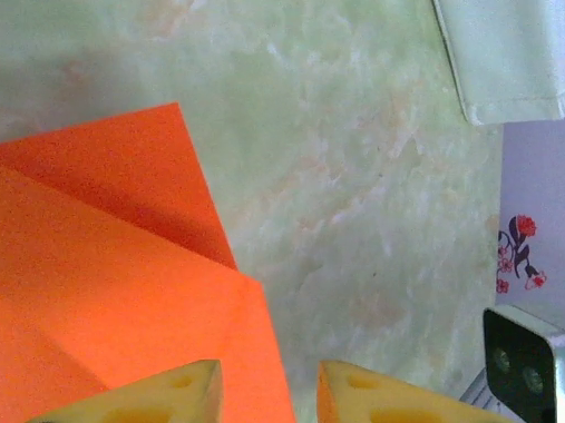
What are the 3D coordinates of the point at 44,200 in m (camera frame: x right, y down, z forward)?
(-0.070, -0.003, 0.125)

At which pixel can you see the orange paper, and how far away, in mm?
(76, 274), 131 mm

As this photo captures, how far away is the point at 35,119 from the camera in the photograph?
0.446 ft

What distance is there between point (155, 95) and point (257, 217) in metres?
0.08

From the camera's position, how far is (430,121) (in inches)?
15.20

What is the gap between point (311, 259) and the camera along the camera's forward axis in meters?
0.26

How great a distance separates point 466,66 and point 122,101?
1.125 feet

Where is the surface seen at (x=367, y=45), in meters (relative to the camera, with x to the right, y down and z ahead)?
(0.056, -0.110, 0.293)

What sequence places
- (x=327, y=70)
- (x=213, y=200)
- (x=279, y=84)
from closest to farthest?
(x=213, y=200) → (x=279, y=84) → (x=327, y=70)

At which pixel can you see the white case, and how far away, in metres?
(498, 29), 0.361 metres

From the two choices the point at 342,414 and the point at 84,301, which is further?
the point at 84,301

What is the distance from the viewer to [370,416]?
0.225 ft

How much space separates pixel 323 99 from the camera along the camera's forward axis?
0.26 metres

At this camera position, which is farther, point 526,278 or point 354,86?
point 526,278

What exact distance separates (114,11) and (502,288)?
25.34 inches

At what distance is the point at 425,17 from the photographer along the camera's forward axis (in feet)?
1.19

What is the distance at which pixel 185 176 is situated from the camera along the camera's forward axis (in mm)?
169

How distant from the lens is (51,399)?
0.13 meters

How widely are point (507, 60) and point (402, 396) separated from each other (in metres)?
0.39
